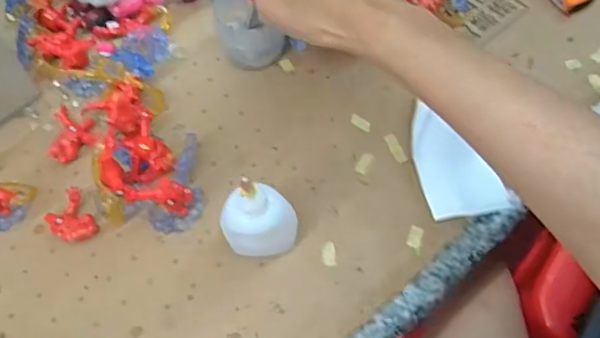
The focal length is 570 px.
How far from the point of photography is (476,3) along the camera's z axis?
1.481ft

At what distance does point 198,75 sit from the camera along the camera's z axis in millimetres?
429

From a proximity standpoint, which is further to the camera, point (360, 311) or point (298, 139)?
point (298, 139)

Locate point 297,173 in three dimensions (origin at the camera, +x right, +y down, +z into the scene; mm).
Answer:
(-3, 2, 390)

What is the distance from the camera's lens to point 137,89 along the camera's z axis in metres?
0.408

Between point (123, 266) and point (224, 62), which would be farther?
point (224, 62)

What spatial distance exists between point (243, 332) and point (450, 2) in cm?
28.5

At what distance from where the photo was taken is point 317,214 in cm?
37.8

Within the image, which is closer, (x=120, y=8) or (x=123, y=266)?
(x=123, y=266)

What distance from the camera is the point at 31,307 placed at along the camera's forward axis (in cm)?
36.0

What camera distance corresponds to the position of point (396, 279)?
364 millimetres

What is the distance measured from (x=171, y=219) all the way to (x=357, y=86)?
166 millimetres

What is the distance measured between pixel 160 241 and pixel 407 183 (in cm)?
16.8

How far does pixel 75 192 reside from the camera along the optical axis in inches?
14.79

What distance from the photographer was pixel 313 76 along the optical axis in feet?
1.397

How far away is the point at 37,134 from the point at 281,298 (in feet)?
0.716

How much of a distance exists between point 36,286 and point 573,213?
313 mm

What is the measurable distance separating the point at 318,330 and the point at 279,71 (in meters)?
0.188

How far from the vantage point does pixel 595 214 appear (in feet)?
0.810

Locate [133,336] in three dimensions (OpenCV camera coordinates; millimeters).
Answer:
(-103, 101, 351)

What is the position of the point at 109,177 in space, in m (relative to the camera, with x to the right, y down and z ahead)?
(-0.121, 0.005, 0.352)

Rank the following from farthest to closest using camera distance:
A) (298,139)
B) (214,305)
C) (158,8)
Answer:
(158,8) > (298,139) > (214,305)

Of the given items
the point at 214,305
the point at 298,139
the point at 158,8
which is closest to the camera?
the point at 214,305
